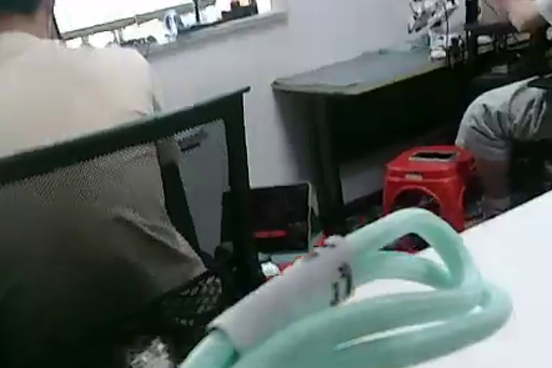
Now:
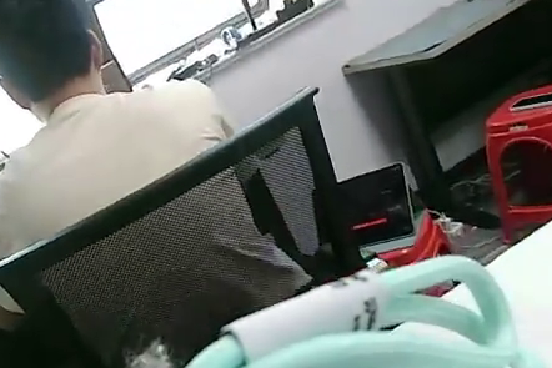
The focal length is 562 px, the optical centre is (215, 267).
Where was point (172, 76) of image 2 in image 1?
[110, 44]
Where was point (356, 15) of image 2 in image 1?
[294, 35]
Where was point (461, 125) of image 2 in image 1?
[365, 163]
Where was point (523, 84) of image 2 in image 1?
[425, 139]
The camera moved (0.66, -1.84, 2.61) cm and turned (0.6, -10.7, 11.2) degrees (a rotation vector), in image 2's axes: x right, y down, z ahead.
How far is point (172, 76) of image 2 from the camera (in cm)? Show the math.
Match in image 1: (110, 44)
Lens distortion: small
Corrected for the turn = (110, 44) rotated by (-0.6, 10.7, -11.2) degrees = (176, 70)
Parallax in y = 70 - 76 = -6 px, too small to triangulate
Depth ~ 221.5 cm
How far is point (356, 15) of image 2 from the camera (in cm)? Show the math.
Match in image 1: (294, 35)
Lens distortion: small
Corrected for the turn = (294, 35) rotated by (-0.6, 10.7, -11.2) degrees = (355, 12)
Parallax in y = 12 - 15 = -3 px, too small to triangulate
Depth ~ 233.2 cm
